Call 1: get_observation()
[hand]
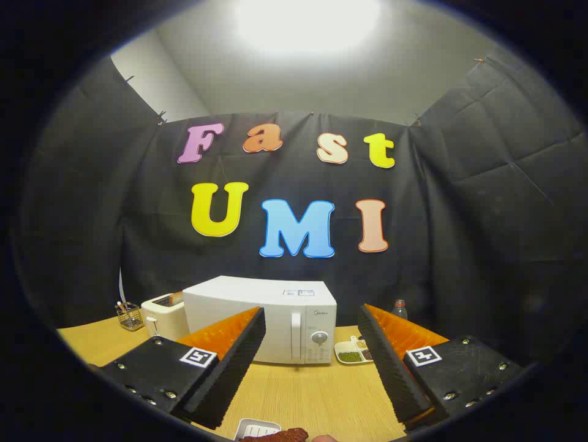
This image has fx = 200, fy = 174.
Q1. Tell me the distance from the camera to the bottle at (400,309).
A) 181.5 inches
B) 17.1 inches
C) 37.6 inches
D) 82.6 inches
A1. B

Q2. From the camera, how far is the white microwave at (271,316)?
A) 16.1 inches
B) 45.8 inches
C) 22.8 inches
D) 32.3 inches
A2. A

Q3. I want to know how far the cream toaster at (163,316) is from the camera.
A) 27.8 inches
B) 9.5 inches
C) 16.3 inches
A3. C

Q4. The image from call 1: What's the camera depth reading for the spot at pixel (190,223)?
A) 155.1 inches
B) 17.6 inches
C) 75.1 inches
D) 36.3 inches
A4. D

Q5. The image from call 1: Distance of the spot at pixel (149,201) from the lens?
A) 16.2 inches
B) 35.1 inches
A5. B

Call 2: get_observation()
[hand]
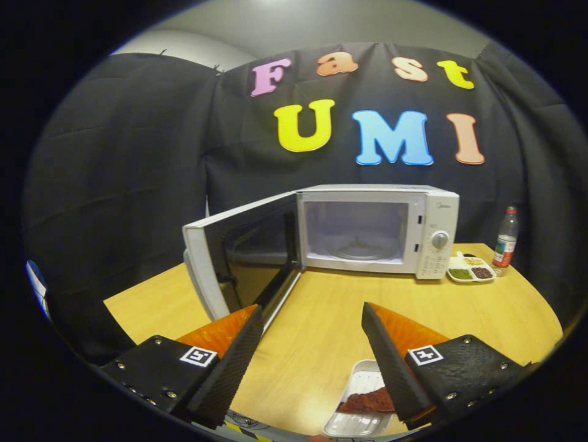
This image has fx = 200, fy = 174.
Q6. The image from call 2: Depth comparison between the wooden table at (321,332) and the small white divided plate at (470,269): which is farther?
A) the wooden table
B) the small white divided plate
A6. B

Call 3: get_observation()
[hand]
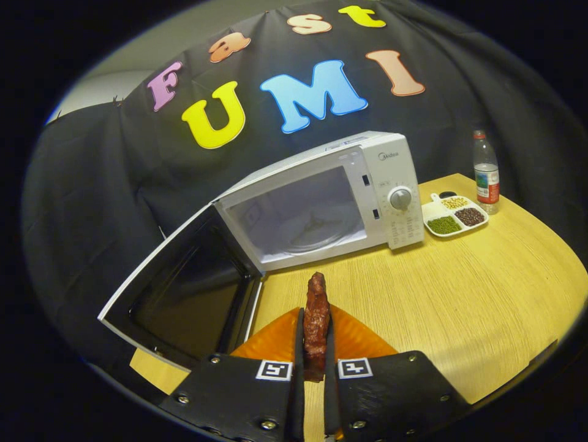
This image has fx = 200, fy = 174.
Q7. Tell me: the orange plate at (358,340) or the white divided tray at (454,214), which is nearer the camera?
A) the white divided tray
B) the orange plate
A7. B

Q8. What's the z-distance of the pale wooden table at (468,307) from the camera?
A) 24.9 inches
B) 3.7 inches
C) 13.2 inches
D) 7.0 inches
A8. D

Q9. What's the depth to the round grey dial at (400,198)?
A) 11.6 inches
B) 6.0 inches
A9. A

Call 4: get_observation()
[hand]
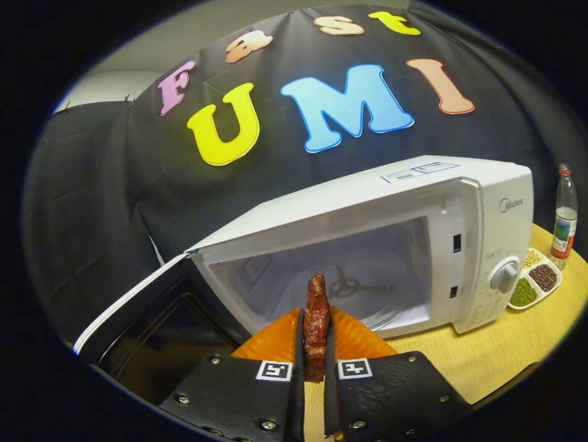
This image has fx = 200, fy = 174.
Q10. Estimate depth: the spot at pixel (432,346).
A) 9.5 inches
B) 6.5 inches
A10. B

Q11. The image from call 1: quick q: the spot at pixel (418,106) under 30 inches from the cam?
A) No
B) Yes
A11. A

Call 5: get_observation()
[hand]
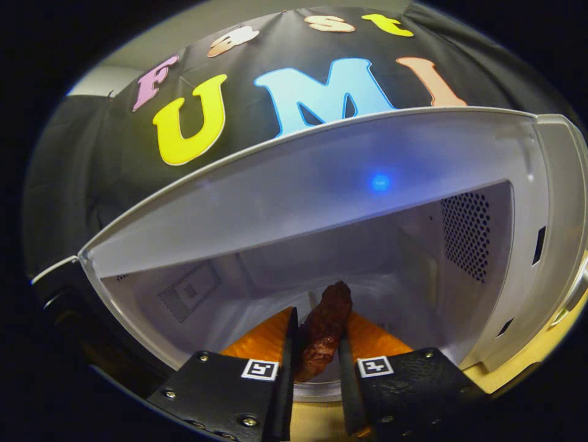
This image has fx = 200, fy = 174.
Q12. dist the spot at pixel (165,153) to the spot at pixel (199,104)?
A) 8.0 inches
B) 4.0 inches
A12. A

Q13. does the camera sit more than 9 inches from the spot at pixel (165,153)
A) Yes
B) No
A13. A

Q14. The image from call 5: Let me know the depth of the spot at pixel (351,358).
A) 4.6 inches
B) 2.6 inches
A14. B

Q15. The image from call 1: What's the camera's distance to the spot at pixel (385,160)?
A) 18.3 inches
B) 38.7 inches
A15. B

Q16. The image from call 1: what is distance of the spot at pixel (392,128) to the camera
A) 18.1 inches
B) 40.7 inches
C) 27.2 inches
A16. B

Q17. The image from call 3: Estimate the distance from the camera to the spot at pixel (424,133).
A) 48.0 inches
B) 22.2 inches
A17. B

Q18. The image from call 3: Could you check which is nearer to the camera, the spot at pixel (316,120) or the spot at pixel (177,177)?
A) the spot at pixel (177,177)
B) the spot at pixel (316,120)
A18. B

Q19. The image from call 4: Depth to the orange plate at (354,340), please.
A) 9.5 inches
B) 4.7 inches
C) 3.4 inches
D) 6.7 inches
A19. C

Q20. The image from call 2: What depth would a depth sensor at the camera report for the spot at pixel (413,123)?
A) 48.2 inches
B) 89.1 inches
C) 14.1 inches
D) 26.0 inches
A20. D

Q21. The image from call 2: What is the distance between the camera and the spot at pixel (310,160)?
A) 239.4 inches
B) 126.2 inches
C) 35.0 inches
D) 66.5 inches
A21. C

